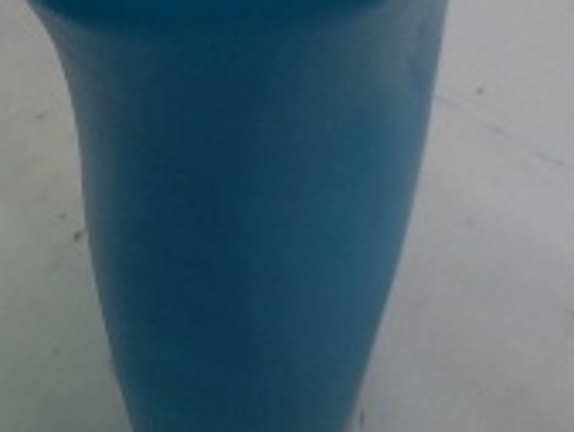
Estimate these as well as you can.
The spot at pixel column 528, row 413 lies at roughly 0.183 meters from the camera.
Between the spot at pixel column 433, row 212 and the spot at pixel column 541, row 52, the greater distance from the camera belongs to the spot at pixel column 541, row 52.
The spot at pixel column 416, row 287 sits 0.203 meters from the camera.
